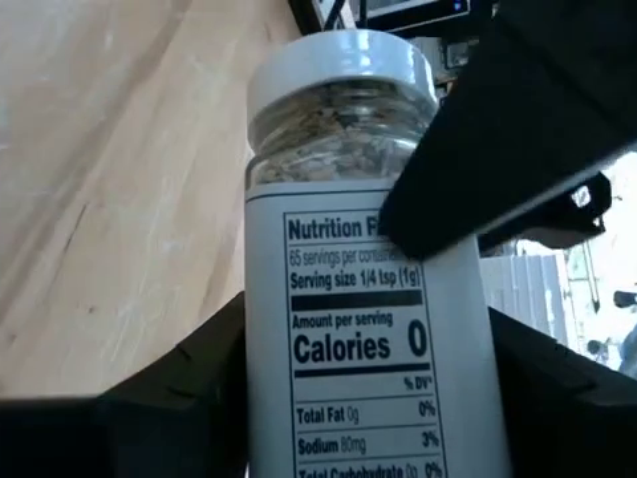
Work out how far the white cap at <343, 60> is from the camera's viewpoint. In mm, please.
81 mm, roughly.
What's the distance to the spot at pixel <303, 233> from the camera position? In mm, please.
Roughly 73 mm from the viewpoint.
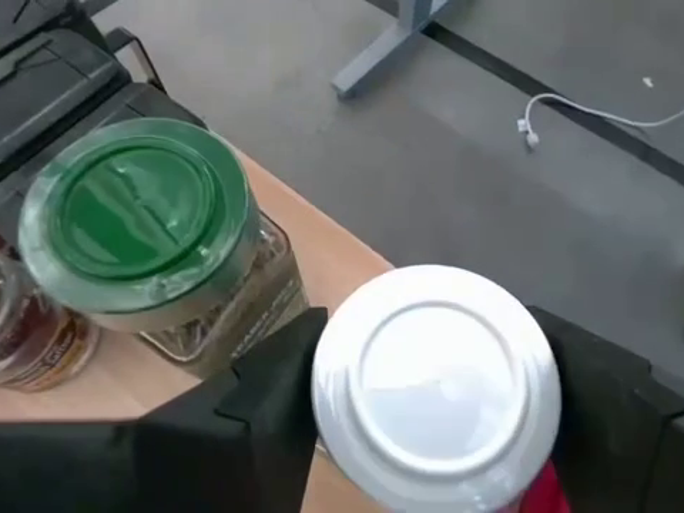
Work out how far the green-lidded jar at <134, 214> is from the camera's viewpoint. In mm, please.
93 mm, roughly.
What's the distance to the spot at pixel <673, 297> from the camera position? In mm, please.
Roughly 1139 mm from the viewpoint.
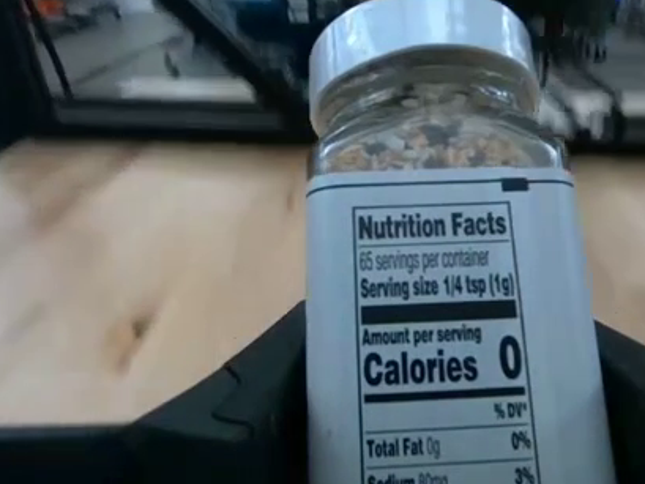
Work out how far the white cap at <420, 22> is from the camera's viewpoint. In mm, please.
81 mm, roughly.
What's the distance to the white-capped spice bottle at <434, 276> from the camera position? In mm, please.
Roughly 71 mm from the viewpoint.
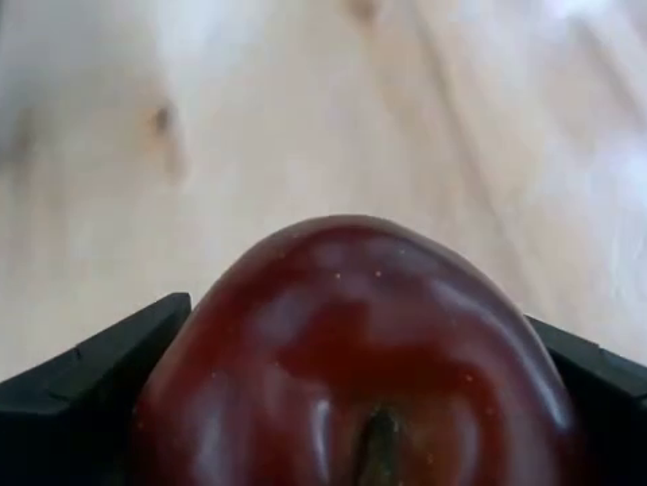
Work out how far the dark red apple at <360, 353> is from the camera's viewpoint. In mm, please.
63 mm, roughly.
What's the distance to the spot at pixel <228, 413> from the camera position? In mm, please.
Roughly 59 mm from the viewpoint.
